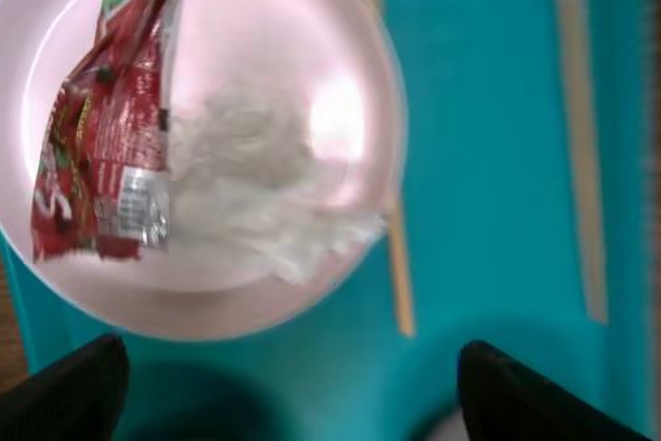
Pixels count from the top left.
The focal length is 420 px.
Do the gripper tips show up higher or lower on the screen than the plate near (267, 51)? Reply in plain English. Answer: In the photo, the gripper tips appear lower than the plate near (267, 51).
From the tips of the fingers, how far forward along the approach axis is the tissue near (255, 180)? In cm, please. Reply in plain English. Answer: The fingertips would draw even with the tissue near (255, 180) after a forward move of 12.5cm.
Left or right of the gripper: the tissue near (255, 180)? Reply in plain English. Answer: The lateral correction needed for the tissue near (255, 180) is to the left.
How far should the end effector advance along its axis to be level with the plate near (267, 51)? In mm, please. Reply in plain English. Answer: The approach depth from the fingertips to the plate near (267, 51) is about 143mm.
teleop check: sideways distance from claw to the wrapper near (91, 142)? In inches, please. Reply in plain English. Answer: Seen from the wrist camera, the wrapper near (91, 142) is offset from the fingertips by 3.4in to the left.
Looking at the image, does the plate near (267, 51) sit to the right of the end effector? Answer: No
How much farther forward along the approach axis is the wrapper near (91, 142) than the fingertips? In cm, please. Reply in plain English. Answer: Ignoring sideways offset, the wrapper near (91, 142) is ahead of the fingertips along the approach axis by 10.4cm.
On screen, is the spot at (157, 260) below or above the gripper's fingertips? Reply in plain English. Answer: The spot at (157, 260) appears above the gripper's fingertips in the photo.
